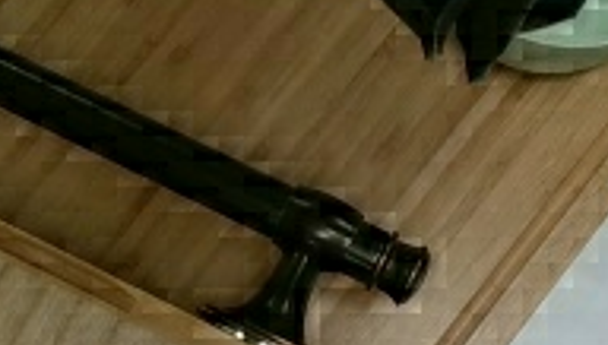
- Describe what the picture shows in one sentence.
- A shiny dark bar with a flared mounting post and a ringed end cap lies on a wooden board, with black pointed shapes and part of a pale green rounded object at the top right.
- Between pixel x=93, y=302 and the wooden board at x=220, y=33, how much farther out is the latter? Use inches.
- Approx. 4.8 inches.
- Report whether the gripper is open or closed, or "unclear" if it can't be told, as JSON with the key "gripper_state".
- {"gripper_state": "unclear"}
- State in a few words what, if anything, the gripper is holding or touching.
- Nothing that can be clearly seen
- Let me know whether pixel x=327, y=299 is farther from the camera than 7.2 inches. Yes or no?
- Yes.
